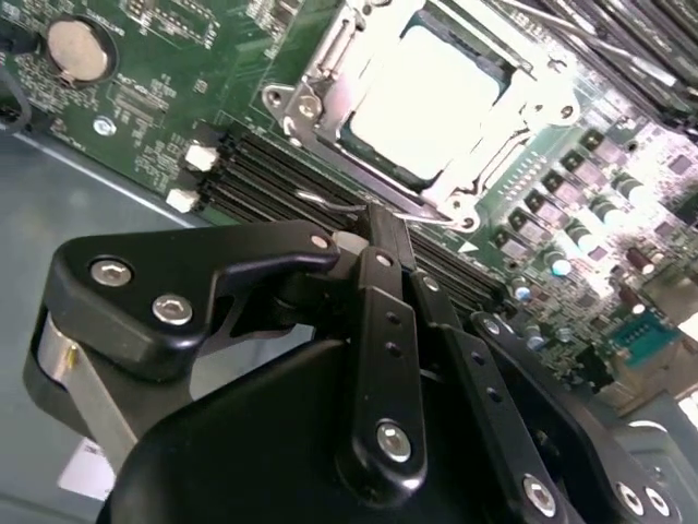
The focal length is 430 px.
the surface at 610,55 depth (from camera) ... 5.8 inches
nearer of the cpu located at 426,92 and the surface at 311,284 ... the surface at 311,284
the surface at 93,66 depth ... 6.0 inches
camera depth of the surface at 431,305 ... 4.4 inches
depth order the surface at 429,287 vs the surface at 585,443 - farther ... the surface at 429,287
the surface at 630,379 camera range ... 8.2 inches
